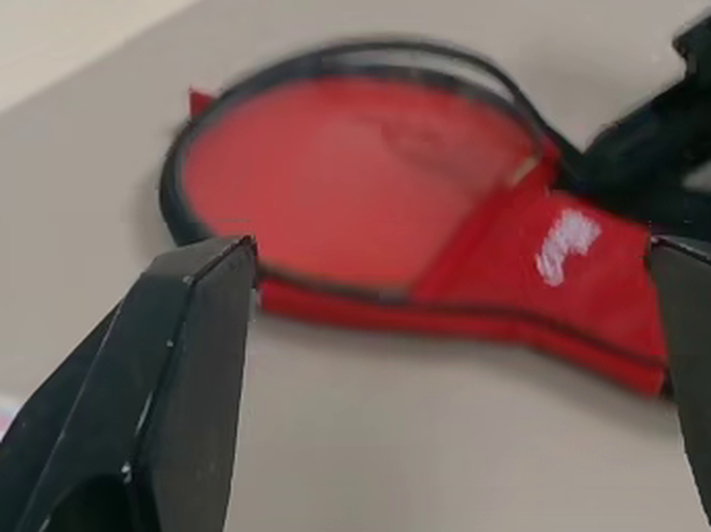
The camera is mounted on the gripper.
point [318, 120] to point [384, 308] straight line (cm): 13
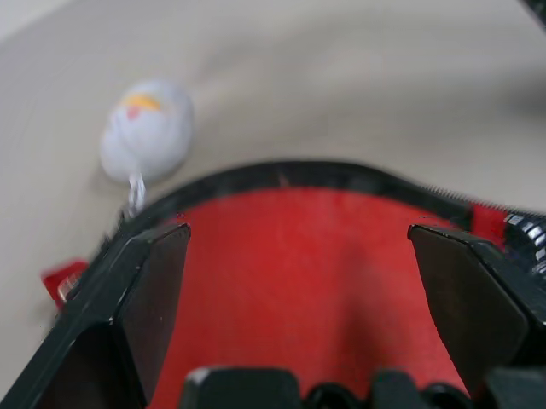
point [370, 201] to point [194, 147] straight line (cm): 12
